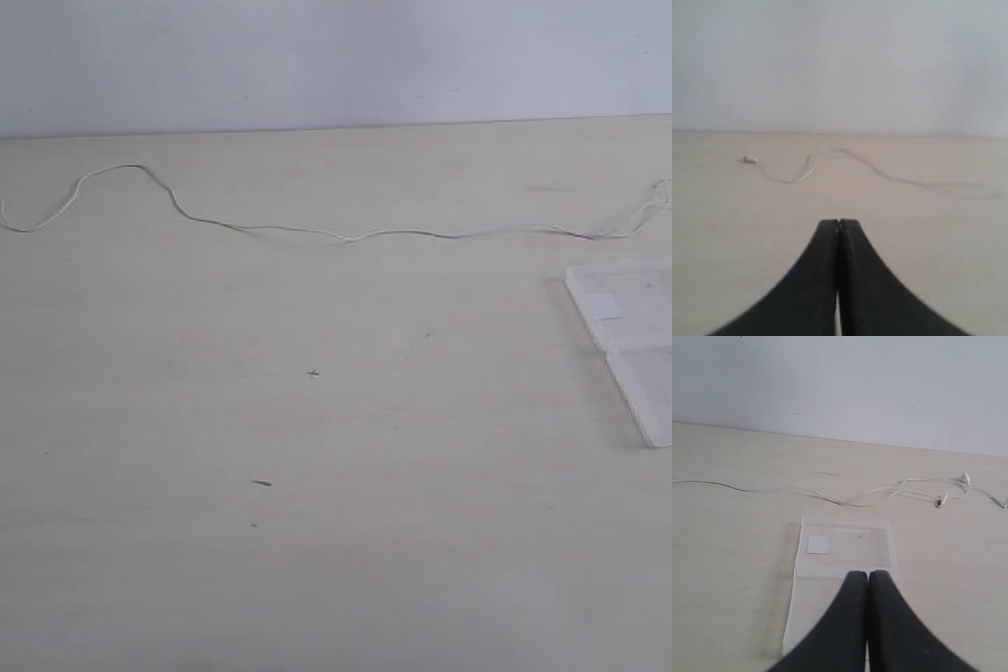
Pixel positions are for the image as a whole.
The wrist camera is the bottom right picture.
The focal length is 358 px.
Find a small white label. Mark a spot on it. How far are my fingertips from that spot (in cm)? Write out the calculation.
Where the fingertips would meet: at (870, 599), depth ≈ 12.0 cm
Small white label: at (818, 544), depth ≈ 42.9 cm
Forward = object depth - fingertip depth = 42.9 - 12.0 = 30.9 cm
Right of the fingertips ≈ -5.9 cm
Down from the fingertips ≈ 2.2 cm
Distance = √(forward² + right² + down²) = √(30.9² + (-5.9)² + 2.2²) = 31.5 cm
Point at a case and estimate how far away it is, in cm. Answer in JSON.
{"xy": [846, 547], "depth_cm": 43.0}
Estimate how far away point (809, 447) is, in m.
0.651
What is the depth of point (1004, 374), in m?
0.622
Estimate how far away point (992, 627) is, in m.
0.359
